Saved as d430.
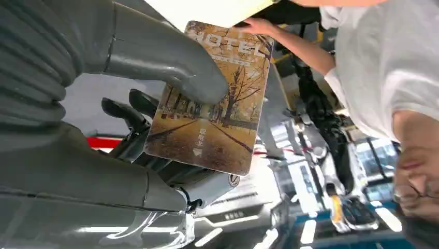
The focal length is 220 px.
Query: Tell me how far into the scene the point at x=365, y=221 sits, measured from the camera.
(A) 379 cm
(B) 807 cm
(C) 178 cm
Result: (C) 178 cm
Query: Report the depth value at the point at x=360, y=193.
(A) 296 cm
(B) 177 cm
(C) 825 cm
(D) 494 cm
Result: (B) 177 cm
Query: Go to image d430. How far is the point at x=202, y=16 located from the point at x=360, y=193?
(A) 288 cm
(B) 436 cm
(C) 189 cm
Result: (C) 189 cm
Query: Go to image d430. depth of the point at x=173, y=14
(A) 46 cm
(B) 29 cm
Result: (A) 46 cm
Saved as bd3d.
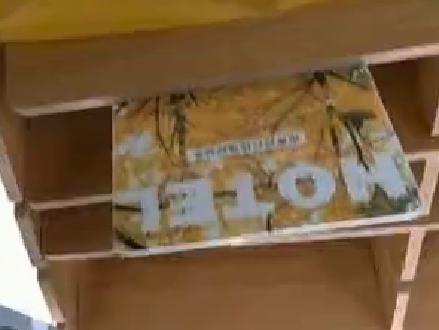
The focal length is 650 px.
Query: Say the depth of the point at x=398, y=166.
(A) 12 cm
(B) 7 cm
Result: (A) 12 cm
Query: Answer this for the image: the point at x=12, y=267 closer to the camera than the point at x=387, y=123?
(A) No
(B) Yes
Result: (A) No
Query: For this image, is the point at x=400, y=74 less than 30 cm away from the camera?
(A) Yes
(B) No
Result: (A) Yes
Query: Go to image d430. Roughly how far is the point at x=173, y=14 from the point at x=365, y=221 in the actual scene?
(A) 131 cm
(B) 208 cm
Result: (B) 208 cm
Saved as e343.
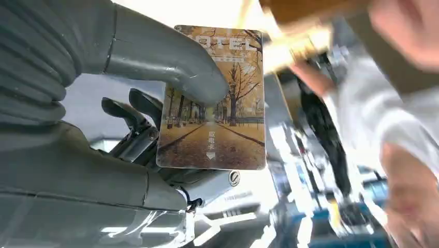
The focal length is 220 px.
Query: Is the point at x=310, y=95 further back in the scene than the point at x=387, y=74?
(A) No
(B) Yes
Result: (B) Yes
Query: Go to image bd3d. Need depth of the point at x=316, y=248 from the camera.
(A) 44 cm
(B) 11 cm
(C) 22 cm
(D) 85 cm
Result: (C) 22 cm
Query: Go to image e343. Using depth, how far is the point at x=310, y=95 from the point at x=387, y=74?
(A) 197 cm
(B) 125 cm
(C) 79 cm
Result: (A) 197 cm
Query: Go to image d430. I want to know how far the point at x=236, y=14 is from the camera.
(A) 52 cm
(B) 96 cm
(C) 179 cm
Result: (A) 52 cm
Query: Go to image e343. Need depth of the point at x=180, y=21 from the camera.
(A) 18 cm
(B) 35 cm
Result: (B) 35 cm
